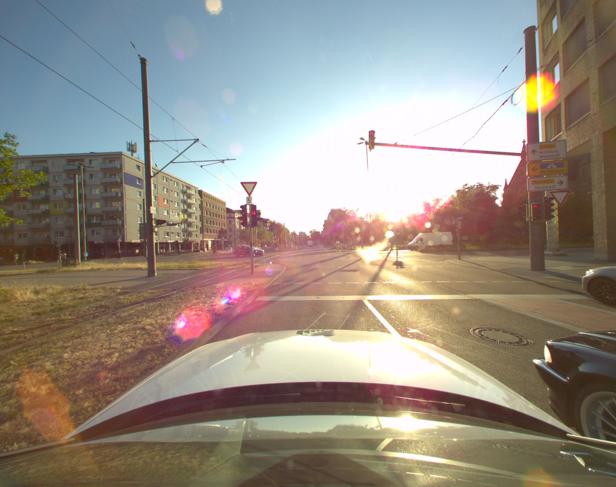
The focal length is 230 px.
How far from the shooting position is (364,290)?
7.24 meters

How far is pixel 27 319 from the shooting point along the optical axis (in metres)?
5.29

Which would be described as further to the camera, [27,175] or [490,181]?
[490,181]

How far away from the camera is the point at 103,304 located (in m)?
6.41

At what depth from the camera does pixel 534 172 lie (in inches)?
426

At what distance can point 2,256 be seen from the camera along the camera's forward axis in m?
47.4

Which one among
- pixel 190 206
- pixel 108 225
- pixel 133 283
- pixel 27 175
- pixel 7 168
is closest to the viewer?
pixel 7 168

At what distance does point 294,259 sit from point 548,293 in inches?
710

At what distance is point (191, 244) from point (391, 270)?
71727mm

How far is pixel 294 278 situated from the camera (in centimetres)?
1007

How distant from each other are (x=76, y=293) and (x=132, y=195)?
51.4 meters

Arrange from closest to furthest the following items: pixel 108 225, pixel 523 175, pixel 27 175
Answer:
pixel 27 175
pixel 523 175
pixel 108 225

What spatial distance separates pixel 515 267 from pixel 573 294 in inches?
274

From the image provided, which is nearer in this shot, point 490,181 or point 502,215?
point 502,215

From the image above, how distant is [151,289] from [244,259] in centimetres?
1573

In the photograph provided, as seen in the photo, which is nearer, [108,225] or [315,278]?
[315,278]

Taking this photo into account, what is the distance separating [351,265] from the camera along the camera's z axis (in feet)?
51.0

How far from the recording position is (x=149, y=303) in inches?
259

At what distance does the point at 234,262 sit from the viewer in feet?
67.0

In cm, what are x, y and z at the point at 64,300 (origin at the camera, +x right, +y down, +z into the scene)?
(-750, 175, 696)

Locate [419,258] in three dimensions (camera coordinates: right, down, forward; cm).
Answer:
(963, 146, 2080)

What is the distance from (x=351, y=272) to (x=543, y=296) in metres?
7.07

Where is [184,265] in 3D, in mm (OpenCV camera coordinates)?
(-9325, 1670, 16832)
